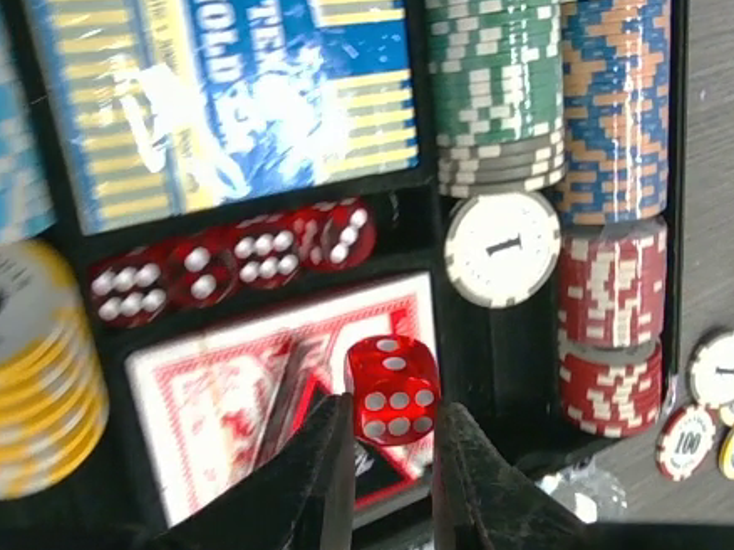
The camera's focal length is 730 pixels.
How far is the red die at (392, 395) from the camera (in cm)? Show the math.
Physical size ≈ 2.3 cm
Edge pixels: (392, 336), (392, 445)
Apparent size = 445 − 336 = 109 px
Depth = focal length × physical size ÷ apparent size = 730 × 2.3 ÷ 109 = 15.4 cm
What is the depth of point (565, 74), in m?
0.221
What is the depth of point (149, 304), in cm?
18.0
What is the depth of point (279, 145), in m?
0.184
